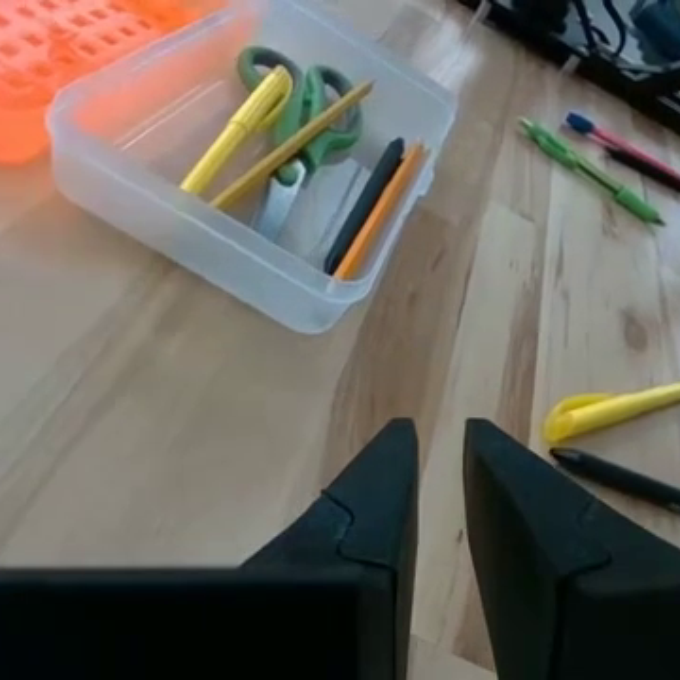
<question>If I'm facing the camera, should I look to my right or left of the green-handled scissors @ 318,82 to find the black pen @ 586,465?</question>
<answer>Left.</answer>
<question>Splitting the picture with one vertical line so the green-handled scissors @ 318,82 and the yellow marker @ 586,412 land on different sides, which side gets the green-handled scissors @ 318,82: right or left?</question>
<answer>Left.</answer>
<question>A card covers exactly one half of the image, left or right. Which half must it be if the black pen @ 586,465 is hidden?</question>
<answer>Right.</answer>
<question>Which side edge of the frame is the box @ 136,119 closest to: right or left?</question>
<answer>Left.</answer>
